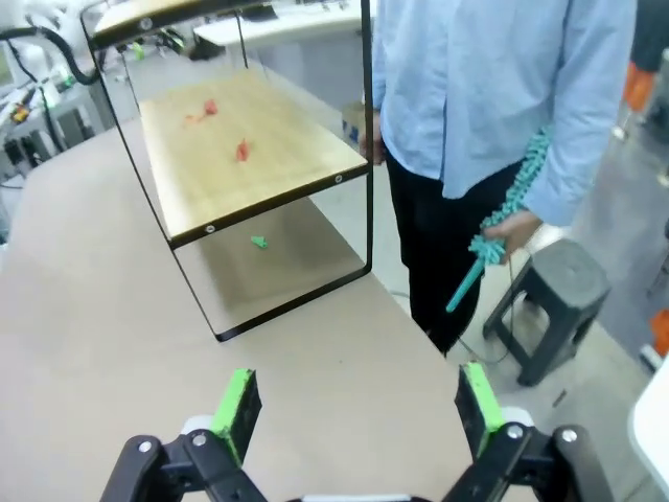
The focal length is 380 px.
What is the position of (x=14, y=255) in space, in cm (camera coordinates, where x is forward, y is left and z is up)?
(55.6, 63.7, 0.9)

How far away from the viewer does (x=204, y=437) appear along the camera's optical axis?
0.09m

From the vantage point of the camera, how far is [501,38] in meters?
0.42

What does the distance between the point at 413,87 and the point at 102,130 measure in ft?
6.96

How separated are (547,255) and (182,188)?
3.537ft

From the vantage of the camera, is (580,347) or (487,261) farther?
(580,347)

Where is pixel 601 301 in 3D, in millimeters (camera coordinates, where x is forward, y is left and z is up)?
(969, -841, -130)

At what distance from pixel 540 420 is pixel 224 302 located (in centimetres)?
120.9

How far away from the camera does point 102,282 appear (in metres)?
0.49

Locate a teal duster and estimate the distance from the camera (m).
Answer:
(505, 212), 0.608 m

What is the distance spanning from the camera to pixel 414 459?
31.3cm

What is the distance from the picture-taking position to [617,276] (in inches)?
59.14

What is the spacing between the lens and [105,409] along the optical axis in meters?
0.35

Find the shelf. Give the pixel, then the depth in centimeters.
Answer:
(249, 153), 38.5 centimeters

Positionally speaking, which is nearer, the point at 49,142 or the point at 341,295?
the point at 341,295

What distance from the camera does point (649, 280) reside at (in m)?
1.46

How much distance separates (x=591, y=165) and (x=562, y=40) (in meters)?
0.19

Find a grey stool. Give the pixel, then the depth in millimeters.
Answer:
(556, 304), 951 millimeters

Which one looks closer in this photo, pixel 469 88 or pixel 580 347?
pixel 469 88

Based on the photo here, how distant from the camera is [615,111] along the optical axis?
1.330ft
